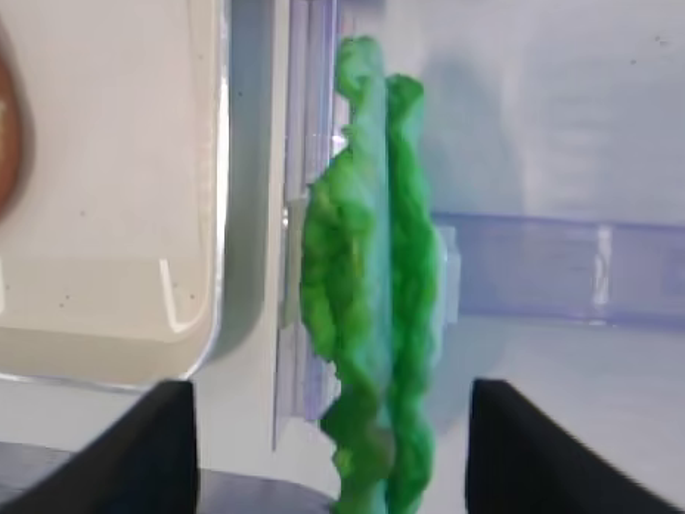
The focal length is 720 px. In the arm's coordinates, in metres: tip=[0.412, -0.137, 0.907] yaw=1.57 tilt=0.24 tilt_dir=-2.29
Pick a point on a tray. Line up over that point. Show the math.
Tray: pixel (204, 169)
Where the gripper would land: (331, 426)
Gap right in the image ~ -0.067 m
Gap up in the image ~ 0.034 m
Image right, in the arm's axes = (cos(yaw), sin(yaw)) = (cos(1.57), sin(1.57)) = (0.001, 1.000)
Image up, in the arm's axes = (-sin(yaw), cos(yaw)) = (-1.000, 0.001)
Move = gap right * image right + gap up * image up = -0.067 * (0.001, 1.000) + 0.034 * (-1.000, 0.001) = (-0.034, -0.067) m
Goal = tip + move = (0.412, -0.137) + (-0.034, -0.067) = (0.378, -0.204) m
Distance to move = sqrt((-0.034)**2 + (-0.067)**2) = 0.075 m
Lined up to begin with (within 0.02 m)? 0.075 >= 0.02, so no
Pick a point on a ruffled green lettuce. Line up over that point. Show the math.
Ruffled green lettuce: pixel (374, 287)
Where the gripper would land: (331, 426)
Gap right in the image ~ 0.007 m
Gap up in the image ~ 0.024 m
Image right, in the arm's axes = (cos(yaw), sin(yaw)) = (cos(1.57), sin(1.57)) = (0.001, 1.000)
Image up, in the arm's axes = (-sin(yaw), cos(yaw)) = (-1.000, 0.001)
Move = gap right * image right + gap up * image up = 0.007 * (0.001, 1.000) + 0.024 * (-1.000, 0.001) = (-0.024, 0.007) m
Goal = tip + move = (0.412, -0.137) + (-0.024, 0.007) = (0.388, -0.130) m
Distance to move = sqrt((-0.024)**2 + 0.007**2) = 0.025 m
Lined up to begin with (within 0.02 m)? 0.025 >= 0.02, so no
